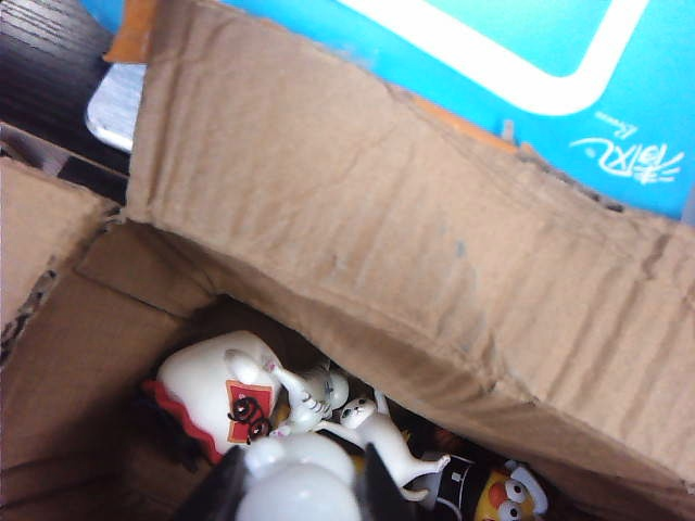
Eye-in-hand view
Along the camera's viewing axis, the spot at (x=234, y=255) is 13.0 cm out.
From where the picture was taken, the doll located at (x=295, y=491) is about 8.3 cm away.
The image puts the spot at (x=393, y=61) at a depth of 12.4 cm.
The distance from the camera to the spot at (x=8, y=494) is 14.0 cm.
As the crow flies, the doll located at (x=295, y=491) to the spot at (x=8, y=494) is 11.0 cm.
